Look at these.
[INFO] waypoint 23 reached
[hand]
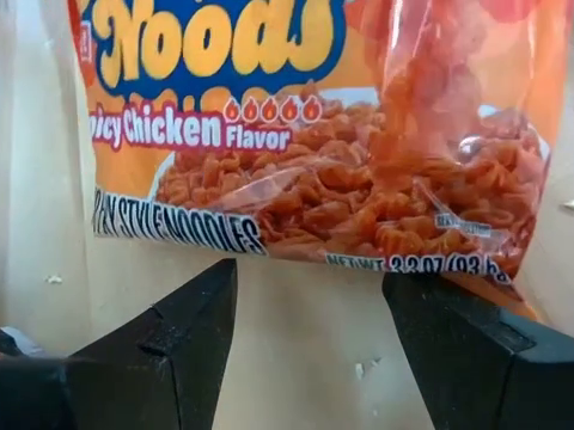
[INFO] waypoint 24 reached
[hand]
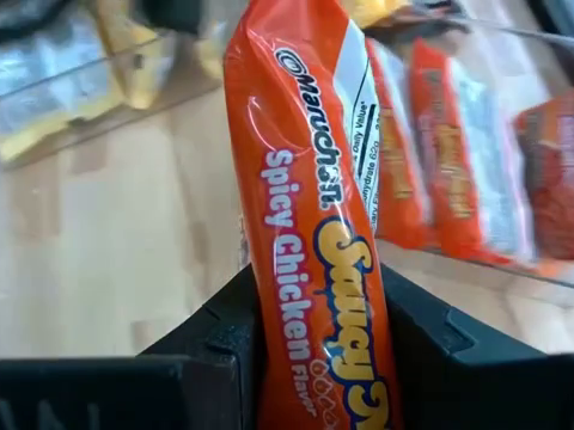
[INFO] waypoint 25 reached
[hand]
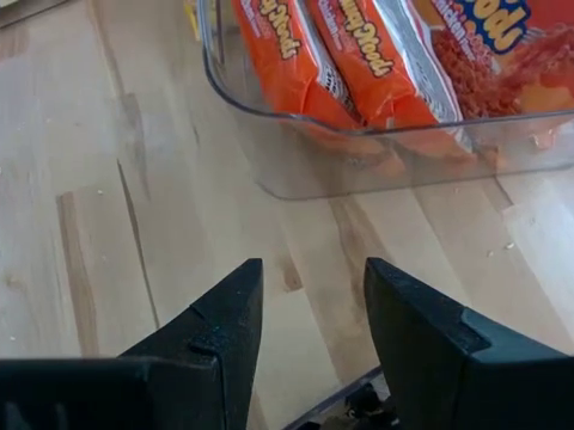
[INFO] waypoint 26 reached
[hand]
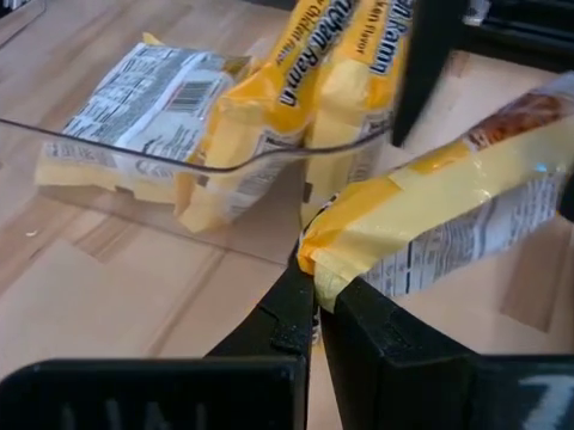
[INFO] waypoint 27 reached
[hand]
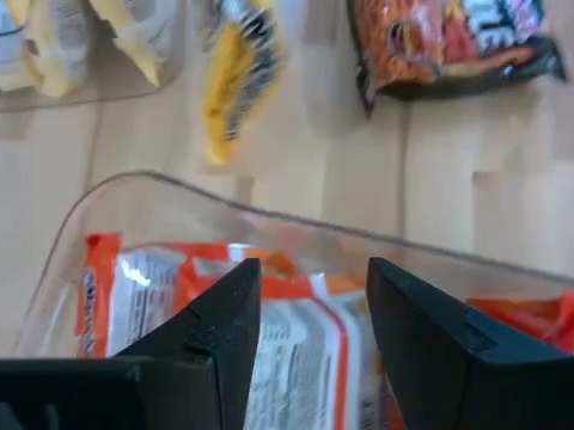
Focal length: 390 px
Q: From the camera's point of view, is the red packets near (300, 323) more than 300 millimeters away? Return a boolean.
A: false
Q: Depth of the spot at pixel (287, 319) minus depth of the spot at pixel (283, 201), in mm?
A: -91 millimeters
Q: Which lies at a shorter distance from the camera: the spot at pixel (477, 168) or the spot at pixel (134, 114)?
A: the spot at pixel (477, 168)
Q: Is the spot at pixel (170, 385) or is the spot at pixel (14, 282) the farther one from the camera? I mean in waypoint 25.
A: the spot at pixel (14, 282)
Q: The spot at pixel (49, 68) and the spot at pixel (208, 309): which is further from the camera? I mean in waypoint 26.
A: the spot at pixel (49, 68)
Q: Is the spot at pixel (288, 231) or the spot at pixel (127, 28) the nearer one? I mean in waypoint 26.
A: the spot at pixel (288, 231)
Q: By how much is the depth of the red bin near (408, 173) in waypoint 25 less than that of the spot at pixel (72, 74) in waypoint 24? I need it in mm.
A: 79 millimeters
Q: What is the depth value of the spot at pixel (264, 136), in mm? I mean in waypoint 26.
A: 154 millimeters
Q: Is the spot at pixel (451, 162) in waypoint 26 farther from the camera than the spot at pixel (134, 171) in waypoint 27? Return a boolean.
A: false
